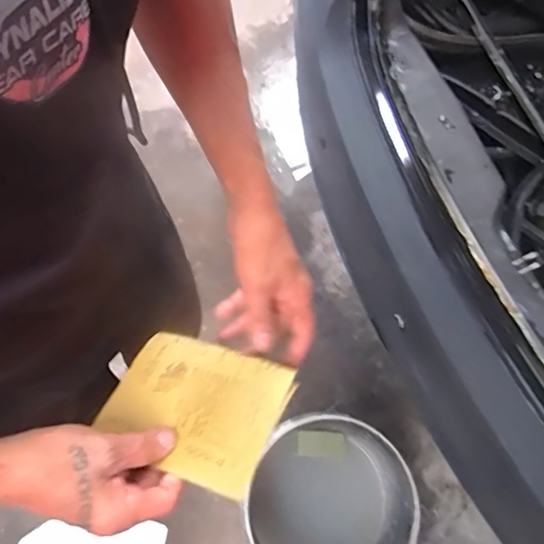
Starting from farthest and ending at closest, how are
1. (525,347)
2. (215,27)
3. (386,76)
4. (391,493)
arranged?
(391,493)
(386,76)
(525,347)
(215,27)

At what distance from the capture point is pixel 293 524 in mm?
1029

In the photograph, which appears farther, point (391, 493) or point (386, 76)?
point (391, 493)

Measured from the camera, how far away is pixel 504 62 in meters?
0.804

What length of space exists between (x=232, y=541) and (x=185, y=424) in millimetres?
905

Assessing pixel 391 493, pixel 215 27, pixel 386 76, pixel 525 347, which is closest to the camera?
pixel 215 27

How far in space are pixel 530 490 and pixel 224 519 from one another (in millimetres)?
743

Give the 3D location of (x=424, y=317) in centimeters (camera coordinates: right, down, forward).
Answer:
(21.1, 6.3, 72.0)

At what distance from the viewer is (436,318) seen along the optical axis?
27.99 inches

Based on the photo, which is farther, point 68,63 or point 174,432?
point 174,432

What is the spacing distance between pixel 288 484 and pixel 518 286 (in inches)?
24.75

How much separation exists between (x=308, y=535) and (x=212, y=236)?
81.4cm

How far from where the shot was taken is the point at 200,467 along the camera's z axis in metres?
0.398

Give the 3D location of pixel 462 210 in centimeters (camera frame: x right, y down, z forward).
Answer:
(26.3, -8.4, 71.8)

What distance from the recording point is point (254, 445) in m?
0.406

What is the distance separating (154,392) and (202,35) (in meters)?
0.295

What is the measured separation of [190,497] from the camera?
118.7 centimetres

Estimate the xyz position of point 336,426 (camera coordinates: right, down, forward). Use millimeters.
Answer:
(132, 320, 1071)

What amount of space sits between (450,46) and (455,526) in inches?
40.53

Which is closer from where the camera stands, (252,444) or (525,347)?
(252,444)

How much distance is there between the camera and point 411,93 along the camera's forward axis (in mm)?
774

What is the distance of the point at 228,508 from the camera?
1.188 meters

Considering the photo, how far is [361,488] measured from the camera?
3.355 feet
